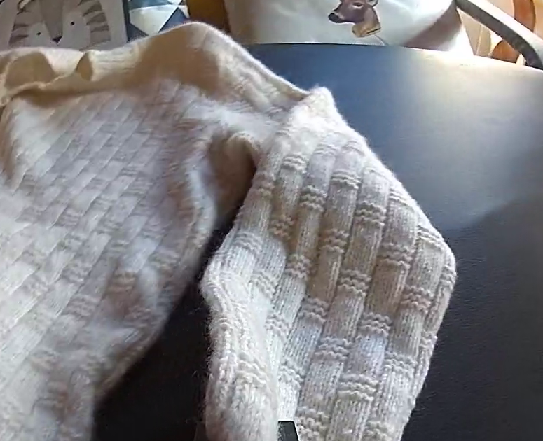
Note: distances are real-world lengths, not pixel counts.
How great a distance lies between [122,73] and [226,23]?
1.933ft

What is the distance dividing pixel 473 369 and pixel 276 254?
105mm

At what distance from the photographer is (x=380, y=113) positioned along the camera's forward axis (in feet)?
1.13

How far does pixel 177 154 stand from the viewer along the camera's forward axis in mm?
272

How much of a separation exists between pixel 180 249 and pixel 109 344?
0.06m

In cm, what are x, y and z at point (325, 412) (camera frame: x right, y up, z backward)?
(1.8, -6.1, -12.9)

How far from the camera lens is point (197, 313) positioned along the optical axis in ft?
0.66

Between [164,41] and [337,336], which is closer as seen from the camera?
[337,336]

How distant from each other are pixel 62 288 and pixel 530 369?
23.4 cm

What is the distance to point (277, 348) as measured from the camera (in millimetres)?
143

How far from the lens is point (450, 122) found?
33.7 centimetres

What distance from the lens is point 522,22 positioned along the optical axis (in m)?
1.14

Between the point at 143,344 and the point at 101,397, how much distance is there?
31mm

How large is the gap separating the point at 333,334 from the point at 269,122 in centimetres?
17.9

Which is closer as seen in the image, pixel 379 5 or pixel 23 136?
pixel 23 136

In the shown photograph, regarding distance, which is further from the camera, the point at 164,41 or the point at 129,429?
the point at 164,41

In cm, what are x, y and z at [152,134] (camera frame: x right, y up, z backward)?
(-8.3, 6.4, -29.7)

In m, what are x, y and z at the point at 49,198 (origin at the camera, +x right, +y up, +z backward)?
(-0.140, 0.020, -0.251)

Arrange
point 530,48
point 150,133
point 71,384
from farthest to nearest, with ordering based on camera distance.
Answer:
point 530,48
point 150,133
point 71,384

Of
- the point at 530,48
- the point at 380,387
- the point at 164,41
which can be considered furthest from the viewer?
the point at 530,48

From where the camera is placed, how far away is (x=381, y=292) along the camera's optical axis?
0.16 m

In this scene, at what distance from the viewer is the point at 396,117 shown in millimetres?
338

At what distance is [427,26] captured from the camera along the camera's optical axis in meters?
0.79
